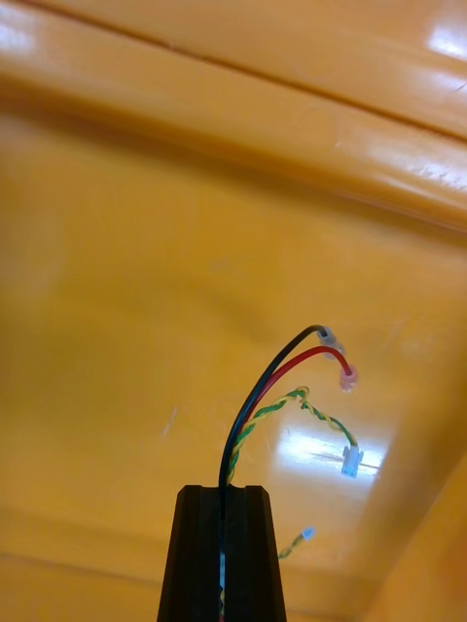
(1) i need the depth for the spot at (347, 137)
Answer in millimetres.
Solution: About 95 millimetres
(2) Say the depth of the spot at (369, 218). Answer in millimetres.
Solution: About 165 millimetres
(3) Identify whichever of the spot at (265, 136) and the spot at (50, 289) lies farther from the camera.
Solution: The spot at (50, 289)
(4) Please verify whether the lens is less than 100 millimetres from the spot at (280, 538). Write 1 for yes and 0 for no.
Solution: 0
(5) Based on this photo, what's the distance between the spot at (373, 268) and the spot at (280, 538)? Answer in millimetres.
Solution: About 179 millimetres
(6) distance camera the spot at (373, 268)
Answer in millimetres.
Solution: About 174 millimetres
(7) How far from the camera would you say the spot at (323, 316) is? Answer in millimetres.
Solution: About 183 millimetres
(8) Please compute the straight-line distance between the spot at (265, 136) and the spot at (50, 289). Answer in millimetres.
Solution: About 127 millimetres
